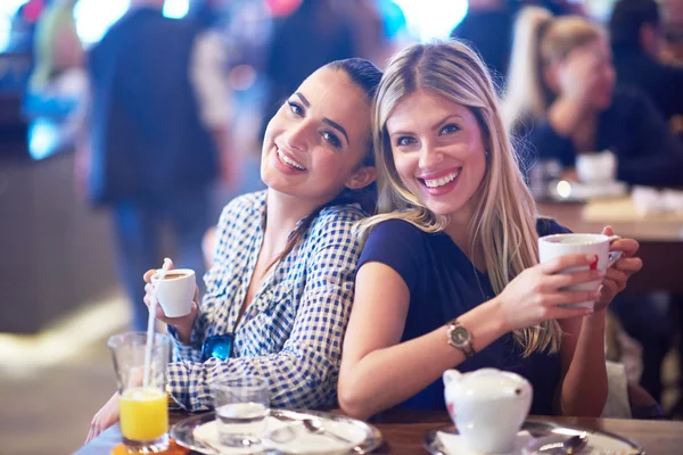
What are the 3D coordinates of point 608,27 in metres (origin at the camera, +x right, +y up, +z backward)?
(1.30, 0.97, -4.71)

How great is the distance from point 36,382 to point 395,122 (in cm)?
299

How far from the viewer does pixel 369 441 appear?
1439 mm

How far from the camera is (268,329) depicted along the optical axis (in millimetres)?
1803

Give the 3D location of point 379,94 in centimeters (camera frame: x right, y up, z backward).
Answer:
(7, 25, -180)

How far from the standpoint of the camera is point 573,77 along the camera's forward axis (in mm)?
3912

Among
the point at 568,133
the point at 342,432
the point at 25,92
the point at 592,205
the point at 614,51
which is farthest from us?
the point at 25,92

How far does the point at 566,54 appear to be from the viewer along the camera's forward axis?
3.92 metres

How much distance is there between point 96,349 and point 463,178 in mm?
3342

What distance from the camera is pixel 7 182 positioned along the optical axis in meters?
4.86

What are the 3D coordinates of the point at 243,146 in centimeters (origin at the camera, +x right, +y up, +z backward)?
(-82, 67, -801)

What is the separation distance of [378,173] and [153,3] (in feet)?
9.64

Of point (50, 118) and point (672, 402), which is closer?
point (672, 402)

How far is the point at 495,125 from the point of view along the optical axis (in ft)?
5.84

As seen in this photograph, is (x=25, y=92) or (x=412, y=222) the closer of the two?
(x=412, y=222)

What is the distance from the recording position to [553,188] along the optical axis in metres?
3.58

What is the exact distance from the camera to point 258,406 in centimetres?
145

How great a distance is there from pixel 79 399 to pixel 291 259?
2.46 m

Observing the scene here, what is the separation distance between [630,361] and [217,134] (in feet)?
8.13

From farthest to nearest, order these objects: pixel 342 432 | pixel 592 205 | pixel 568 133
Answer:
pixel 568 133
pixel 592 205
pixel 342 432

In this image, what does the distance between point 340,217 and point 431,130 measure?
238 millimetres

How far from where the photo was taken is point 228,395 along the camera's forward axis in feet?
4.72

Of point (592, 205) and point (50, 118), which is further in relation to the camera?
point (50, 118)
